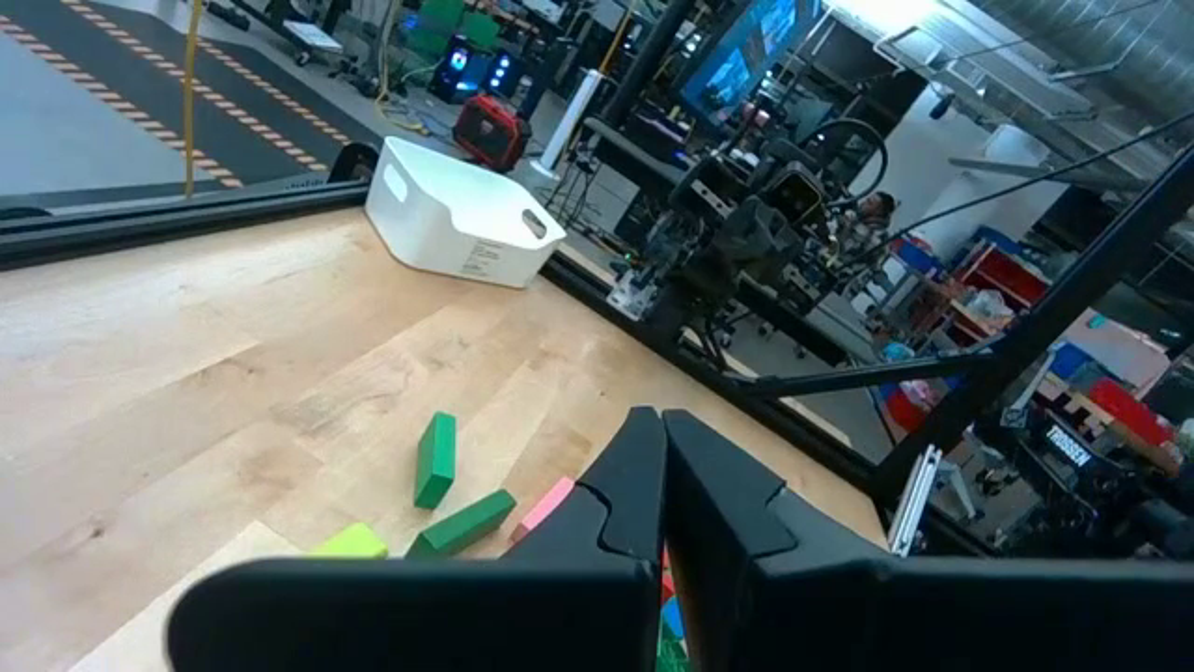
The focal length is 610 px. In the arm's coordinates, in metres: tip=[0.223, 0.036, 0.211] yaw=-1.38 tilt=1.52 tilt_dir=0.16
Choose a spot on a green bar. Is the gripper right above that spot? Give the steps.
Green bar: pixel (437, 445)
Where the gripper would land: below the image
Error right in the image: about -0.021 m
Error up in the image: about 0.232 m
Image right, in the arm's axes = (cos(yaw), sin(yaw)) = (cos(-1.38), sin(-1.38)) = (0.190, -0.982)
Image up, in the arm's axes = (-sin(yaw), cos(yaw)) = (0.982, 0.190)
Move = error right * image right + error up * image up = -0.021 * (0.190, -0.982) + 0.232 * (0.982, 0.190) = (0.224, 0.065) m
Goal = tip + move = (0.223, 0.036) + (0.224, 0.065) = (0.447, 0.101) m
Distance to move = sqrt(0.224^2 + 0.065^2) = 0.233 m
Lined up (within 0.02 m)? 0.233 >= 0.02, so no
